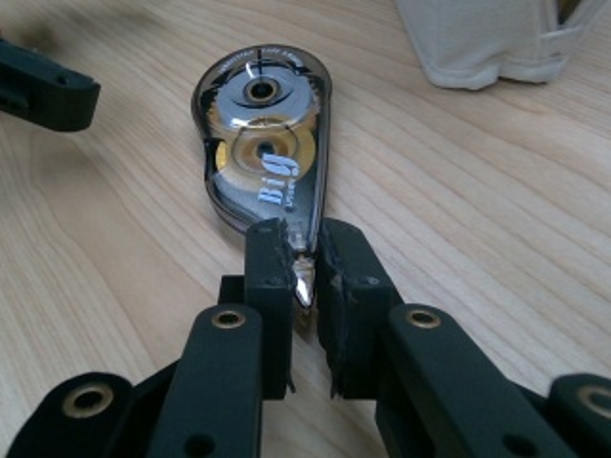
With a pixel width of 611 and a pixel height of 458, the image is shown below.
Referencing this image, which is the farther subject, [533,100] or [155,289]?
[533,100]

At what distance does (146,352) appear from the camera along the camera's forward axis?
0.364ft

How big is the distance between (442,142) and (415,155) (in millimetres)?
10

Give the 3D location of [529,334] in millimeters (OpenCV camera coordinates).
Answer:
(53, 25, 104)

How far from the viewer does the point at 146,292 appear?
0.121 metres

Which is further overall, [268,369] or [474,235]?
[474,235]

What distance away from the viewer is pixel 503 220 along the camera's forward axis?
0.122 metres

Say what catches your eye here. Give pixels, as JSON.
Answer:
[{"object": "clear teardrop-shaped correction tape dispenser", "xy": [266, 134]}]

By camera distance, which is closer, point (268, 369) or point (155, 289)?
point (268, 369)

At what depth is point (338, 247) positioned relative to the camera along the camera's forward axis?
3.31 inches

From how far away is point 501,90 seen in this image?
14.9cm

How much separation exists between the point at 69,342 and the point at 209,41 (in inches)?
5.61

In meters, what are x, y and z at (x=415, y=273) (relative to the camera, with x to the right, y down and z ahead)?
(0.029, 0.012, 0.116)

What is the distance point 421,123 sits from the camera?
0.475 ft

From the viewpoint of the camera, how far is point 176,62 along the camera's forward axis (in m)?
0.182

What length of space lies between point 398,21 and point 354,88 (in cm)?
4.4

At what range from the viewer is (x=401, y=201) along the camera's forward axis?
0.129 m
